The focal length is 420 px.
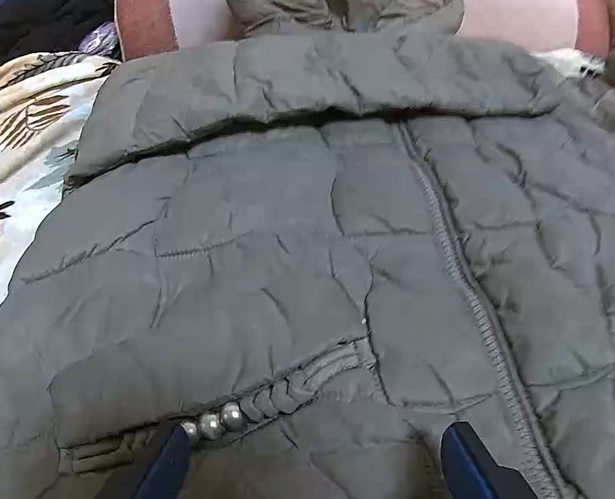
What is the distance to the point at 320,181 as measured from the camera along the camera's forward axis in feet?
0.804

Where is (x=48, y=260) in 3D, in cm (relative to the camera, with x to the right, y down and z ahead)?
(-15.0, 0.1, 20.8)

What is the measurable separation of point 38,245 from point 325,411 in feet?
0.661

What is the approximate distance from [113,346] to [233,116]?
179 millimetres

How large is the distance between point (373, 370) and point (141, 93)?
29.1 centimetres

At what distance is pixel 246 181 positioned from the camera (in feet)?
0.801

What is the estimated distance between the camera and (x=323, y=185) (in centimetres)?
24.2

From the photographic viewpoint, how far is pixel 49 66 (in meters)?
0.512

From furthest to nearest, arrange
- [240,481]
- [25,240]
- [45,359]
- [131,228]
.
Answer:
[25,240]
[131,228]
[45,359]
[240,481]

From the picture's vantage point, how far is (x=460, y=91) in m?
0.318

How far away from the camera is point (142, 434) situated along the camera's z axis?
0.140 meters

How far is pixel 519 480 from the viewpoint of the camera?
0.074 metres

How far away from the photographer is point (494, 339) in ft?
0.512

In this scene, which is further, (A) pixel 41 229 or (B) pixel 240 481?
(A) pixel 41 229

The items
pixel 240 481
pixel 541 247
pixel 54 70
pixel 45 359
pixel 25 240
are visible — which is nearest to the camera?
pixel 240 481

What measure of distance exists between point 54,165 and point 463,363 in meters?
0.399

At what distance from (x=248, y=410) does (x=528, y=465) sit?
0.103m

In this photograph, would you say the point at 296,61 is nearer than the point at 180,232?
No

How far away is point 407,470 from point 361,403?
30 millimetres

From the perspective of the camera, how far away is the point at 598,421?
0.120m

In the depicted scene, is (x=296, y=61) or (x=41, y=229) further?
(x=296, y=61)

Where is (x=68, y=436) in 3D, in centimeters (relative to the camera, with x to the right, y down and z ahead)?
(-10.2, 7.4, 14.0)

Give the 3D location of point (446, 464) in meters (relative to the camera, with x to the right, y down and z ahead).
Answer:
(0.039, 0.059, 0.099)
